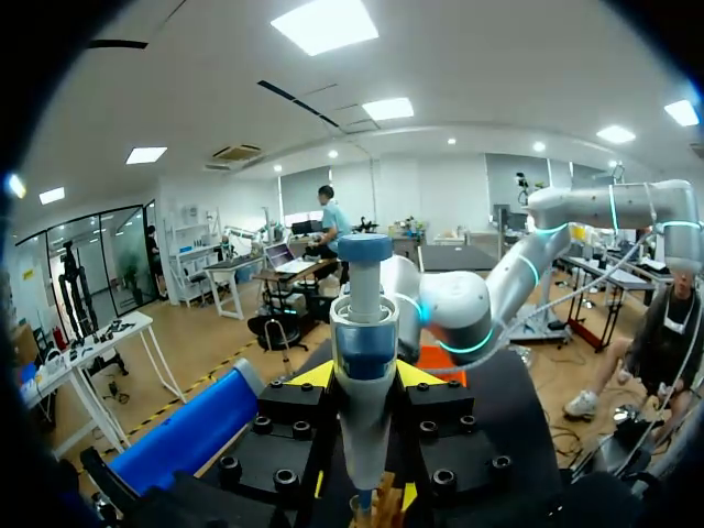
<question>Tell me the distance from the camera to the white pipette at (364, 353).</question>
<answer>About 0.3 ft.</answer>
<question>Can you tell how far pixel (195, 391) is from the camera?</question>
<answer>About 4.7 ft.</answer>
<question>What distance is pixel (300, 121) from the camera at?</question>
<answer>About 8.8 ft.</answer>
